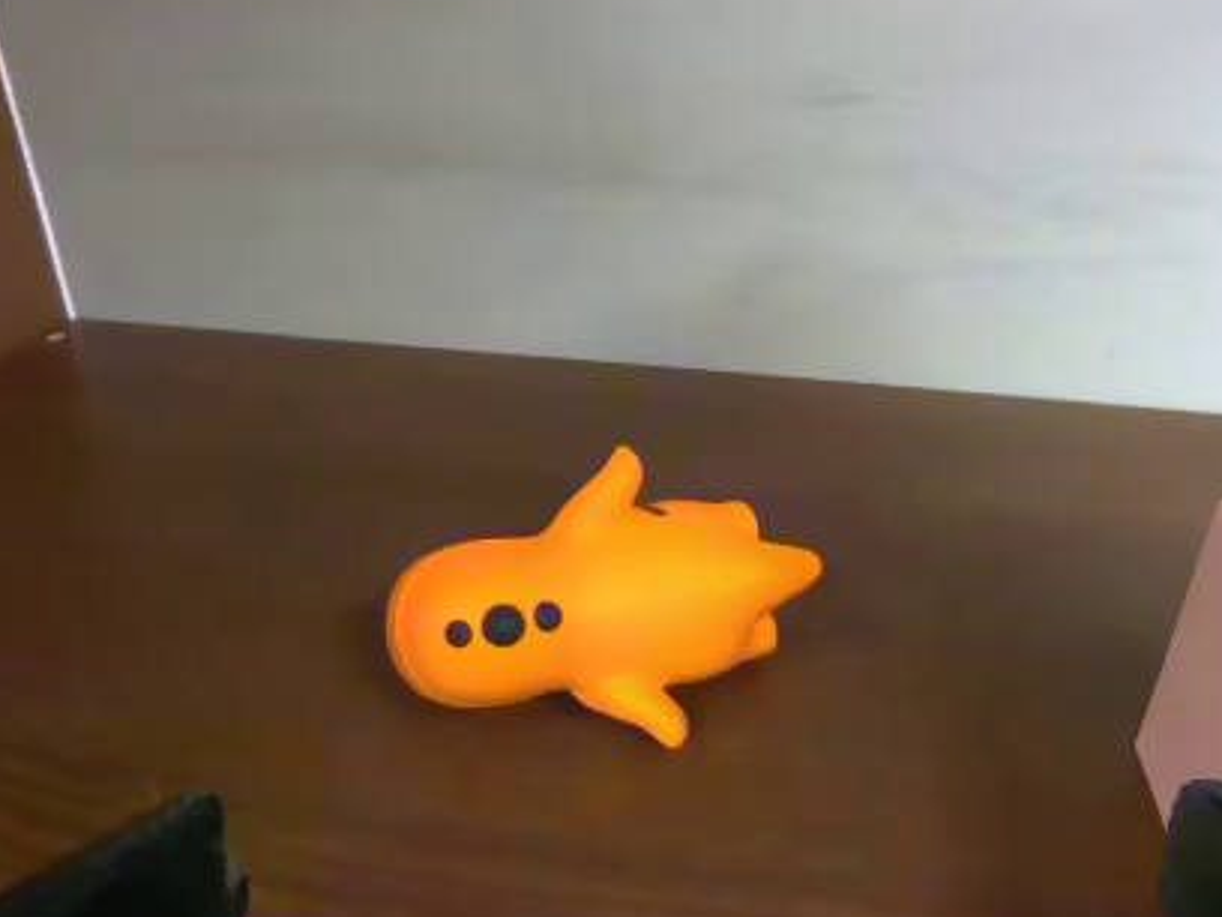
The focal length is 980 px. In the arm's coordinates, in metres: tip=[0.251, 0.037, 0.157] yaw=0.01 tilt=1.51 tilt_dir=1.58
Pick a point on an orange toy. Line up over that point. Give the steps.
Orange toy: at (603, 612)
Spot straight below the gripper: below the picture
Gap right in the picture ≈ -0.032 m
Gap up in the picture ≈ 0.195 m
Picture right, in the arm's axes = (cos(yaw), sin(yaw)) = (cos(0.01), sin(0.01)) = (1.000, 0.010)
Picture up, in the arm's axes = (-sin(yaw), cos(yaw)) = (-0.010, 1.000)
Move = gap right · picture right + gap up · picture up = -0.032 · (1.000, 0.010) + 0.195 · (-0.010, 1.000) = (-0.034, 0.195) m
Target = tip + move = (0.251, 0.037) + (-0.034, 0.195) = (0.217, 0.232) m
Length of the move = √((-0.034)² + 0.195²) = 0.198 m
Already lined up (within 0.02 m)? 0.198 ≥ 0.02, so no
